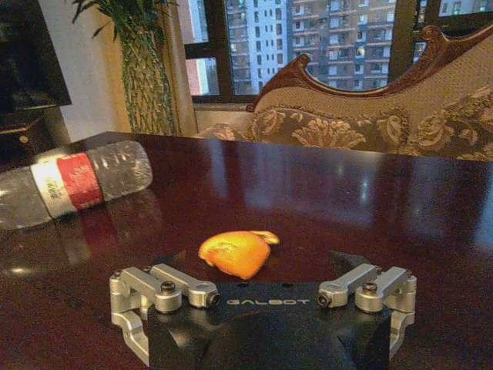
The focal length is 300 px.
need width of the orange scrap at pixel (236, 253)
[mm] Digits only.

43

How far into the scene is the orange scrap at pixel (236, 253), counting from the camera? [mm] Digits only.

214

